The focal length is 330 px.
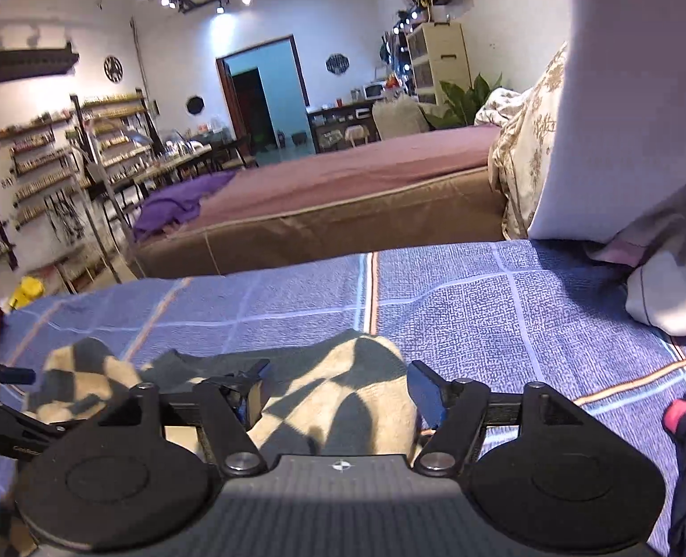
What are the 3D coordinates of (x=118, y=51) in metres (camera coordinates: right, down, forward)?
(-3.253, -3.319, 3.100)

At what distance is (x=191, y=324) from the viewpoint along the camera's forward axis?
0.40 meters

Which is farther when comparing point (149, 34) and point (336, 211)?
point (149, 34)

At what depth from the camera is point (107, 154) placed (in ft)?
10.44

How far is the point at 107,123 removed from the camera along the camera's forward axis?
3148mm

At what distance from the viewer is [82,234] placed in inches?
107.25

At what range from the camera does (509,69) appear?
1407mm

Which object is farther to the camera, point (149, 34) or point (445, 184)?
point (149, 34)

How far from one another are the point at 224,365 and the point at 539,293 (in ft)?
1.07

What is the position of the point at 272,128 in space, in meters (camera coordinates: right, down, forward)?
(-1.049, -2.256, 4.537)

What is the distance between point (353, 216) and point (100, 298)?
2.045 ft

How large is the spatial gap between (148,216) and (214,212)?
259mm

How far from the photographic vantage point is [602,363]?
0.699 ft

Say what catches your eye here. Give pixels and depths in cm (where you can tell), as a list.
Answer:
- purple cloth [182,202]: 94.2 cm
- sweater [334,394]
- floral quilt [534,140]: 61.8 cm

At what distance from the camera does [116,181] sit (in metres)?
3.30

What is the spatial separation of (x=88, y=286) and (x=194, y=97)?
3.19m

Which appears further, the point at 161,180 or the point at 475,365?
the point at 161,180

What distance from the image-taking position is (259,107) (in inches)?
172.09
